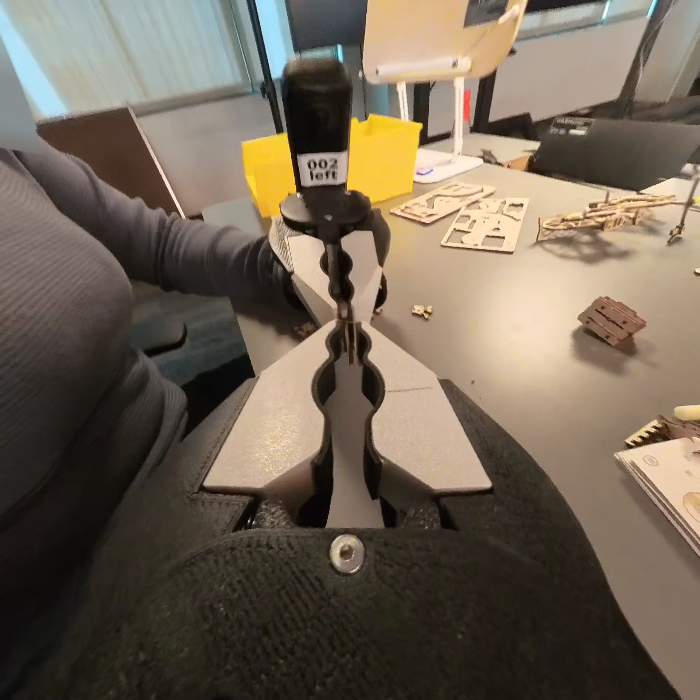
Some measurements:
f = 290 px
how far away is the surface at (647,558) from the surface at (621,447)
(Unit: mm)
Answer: Straight line: 62mm.
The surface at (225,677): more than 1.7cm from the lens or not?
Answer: yes
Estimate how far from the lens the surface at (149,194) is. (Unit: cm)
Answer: 227cm.
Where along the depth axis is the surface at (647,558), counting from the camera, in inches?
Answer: 6in from the camera.
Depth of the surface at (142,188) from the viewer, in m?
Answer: Its depth is about 2.24m.
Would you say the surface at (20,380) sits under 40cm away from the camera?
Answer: yes
